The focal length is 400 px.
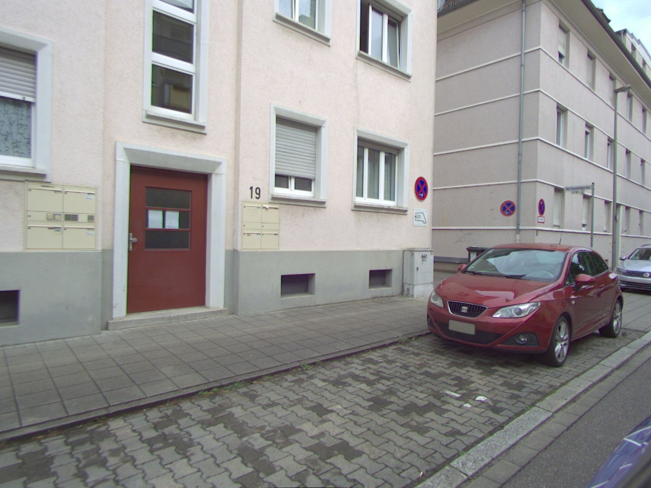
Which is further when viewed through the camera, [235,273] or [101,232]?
[235,273]

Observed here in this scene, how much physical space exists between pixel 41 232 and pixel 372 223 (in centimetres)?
606

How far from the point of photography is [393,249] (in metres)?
9.37

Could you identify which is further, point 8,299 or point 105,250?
point 105,250

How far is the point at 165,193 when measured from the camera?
777cm

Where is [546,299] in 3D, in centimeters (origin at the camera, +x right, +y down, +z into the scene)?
(255, 62, 476)

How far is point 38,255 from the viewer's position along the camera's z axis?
4.77 m

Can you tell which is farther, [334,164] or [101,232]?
[334,164]

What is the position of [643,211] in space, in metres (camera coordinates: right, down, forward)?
(19.39, -1.93, 25.33)

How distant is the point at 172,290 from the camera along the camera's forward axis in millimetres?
6292

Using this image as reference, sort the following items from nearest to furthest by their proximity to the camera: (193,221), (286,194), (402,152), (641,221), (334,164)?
(193,221) < (286,194) < (334,164) < (402,152) < (641,221)

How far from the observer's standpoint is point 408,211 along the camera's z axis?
9816mm

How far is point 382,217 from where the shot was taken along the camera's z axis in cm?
914

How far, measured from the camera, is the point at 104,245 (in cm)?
543

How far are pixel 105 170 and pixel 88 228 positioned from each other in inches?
32.4

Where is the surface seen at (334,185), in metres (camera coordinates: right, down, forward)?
(0.17, -1.14, 8.13)

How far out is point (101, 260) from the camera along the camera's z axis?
17.2 feet

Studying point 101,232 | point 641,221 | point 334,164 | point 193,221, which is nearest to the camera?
point 101,232

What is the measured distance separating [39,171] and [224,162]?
2617mm

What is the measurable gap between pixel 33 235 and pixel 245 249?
295cm

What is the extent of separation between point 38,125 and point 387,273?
712 centimetres

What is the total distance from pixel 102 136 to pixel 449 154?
14020 mm

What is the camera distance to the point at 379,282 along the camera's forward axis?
9.37 meters
